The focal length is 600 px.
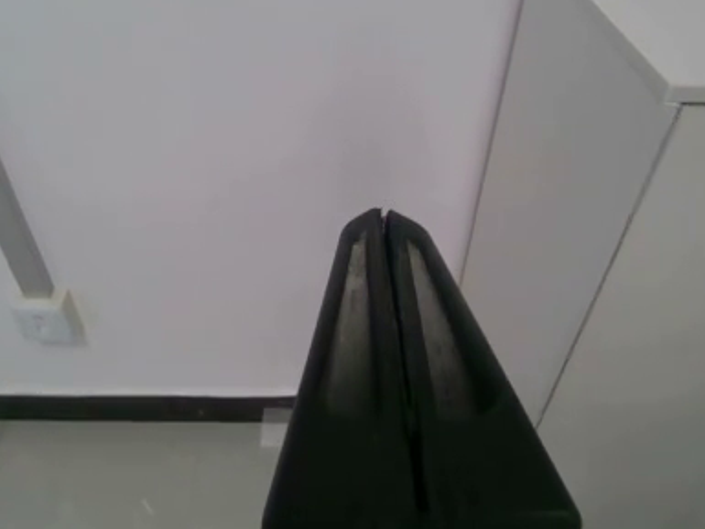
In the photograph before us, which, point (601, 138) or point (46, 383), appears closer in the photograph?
point (601, 138)

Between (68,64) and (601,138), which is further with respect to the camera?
(68,64)

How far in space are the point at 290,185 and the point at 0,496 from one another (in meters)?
0.73

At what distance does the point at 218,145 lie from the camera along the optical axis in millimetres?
694

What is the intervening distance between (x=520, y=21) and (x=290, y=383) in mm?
645

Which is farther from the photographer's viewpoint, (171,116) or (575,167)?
(171,116)

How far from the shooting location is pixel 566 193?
0.48 m

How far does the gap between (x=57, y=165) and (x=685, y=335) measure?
68.0 cm

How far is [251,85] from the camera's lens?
2.118 feet

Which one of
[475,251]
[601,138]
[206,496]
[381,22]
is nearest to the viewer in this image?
[601,138]

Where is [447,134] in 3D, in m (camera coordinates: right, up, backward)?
(0.108, 0.149, -0.693)

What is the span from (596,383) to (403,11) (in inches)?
15.60

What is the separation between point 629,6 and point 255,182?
44.6cm

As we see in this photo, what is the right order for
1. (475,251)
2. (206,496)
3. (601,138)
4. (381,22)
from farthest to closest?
(206,496), (475,251), (381,22), (601,138)

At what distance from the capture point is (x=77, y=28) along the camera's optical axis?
0.60 meters

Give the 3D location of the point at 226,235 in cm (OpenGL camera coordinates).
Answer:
(-16.7, 3.9, -78.7)

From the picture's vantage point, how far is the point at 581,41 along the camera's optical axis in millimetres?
448

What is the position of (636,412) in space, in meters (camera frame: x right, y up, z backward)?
(0.266, -0.139, -0.574)

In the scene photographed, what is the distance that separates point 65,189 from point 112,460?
1.701 ft

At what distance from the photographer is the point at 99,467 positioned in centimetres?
100.7

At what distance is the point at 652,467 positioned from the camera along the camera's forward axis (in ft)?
2.19

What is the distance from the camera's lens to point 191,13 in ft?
1.94

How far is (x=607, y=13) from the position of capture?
412 millimetres
